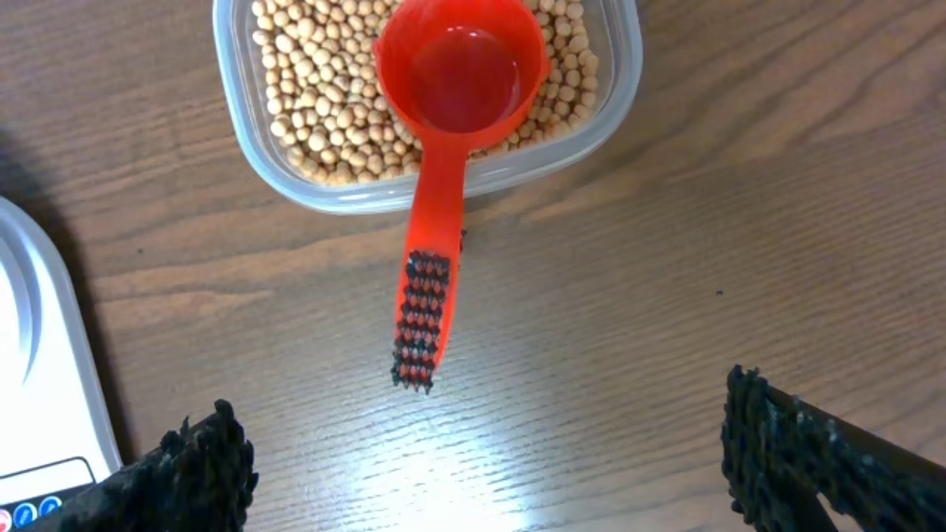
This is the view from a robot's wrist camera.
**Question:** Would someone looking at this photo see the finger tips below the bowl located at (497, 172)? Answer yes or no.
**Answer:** Yes.

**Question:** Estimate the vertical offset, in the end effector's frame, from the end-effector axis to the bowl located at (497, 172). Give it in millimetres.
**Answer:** The up/down offset of the bowl located at (497, 172) from the tool axis, in the tool frame, is 26 millimetres up.

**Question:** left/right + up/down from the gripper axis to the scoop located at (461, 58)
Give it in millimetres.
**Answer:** The in-plane displacement from the gripper axis to the scoop located at (461, 58) amounts to 4 millimetres to the left and 66 millimetres up.

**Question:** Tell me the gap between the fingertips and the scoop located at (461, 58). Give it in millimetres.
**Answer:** Approximately 165 millimetres.

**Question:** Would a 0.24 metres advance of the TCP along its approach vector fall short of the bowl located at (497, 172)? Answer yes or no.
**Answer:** no

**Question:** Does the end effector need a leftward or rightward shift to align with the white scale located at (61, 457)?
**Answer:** Pretty sure it's left.

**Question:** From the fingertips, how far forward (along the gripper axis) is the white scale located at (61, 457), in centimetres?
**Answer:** The white scale located at (61, 457): 10.5 centimetres.

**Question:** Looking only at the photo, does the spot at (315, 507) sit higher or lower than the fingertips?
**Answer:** The spot at (315, 507) is lower in the photo.

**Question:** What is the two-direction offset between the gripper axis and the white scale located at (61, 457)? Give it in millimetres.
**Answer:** Go 207 millimetres to the left and 118 millimetres down.

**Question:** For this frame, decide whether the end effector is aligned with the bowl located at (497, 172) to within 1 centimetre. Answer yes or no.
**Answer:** no

